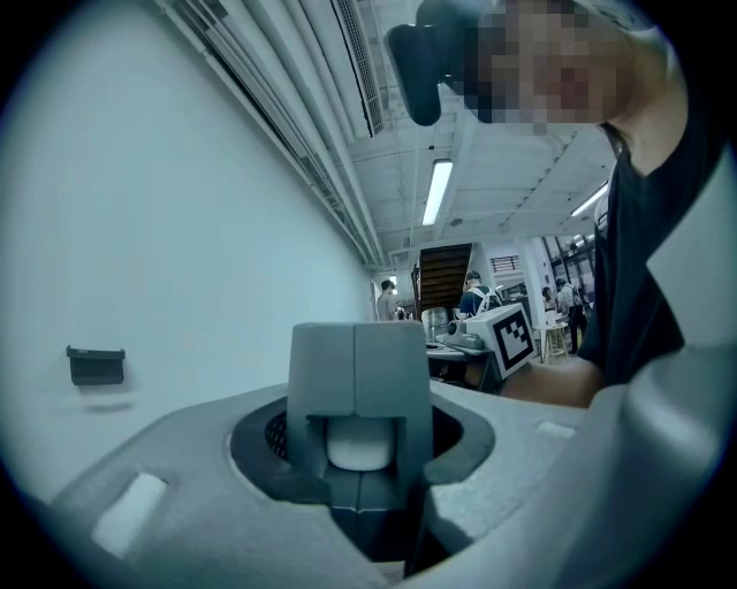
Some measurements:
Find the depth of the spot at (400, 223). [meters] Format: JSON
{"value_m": 2.95}

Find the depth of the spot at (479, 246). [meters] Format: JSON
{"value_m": 3.36}

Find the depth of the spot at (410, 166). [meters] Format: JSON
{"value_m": 1.75}

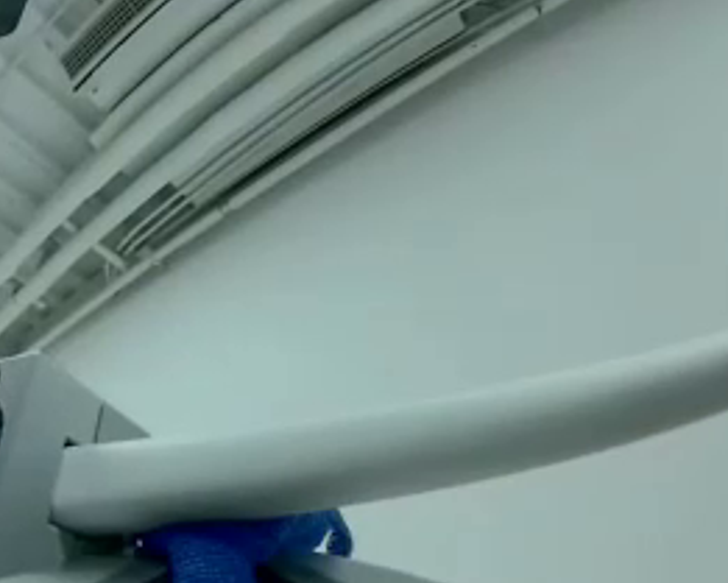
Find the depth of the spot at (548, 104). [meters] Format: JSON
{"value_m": 1.30}

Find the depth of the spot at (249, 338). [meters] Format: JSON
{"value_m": 1.27}

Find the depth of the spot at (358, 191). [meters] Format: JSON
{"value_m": 1.43}

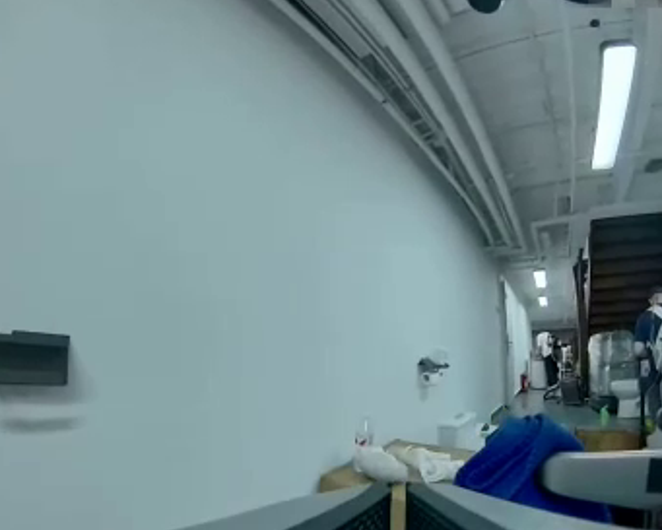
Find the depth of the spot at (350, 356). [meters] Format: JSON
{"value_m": 1.18}

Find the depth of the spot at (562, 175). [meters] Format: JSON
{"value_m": 2.34}

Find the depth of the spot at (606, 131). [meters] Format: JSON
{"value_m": 1.41}

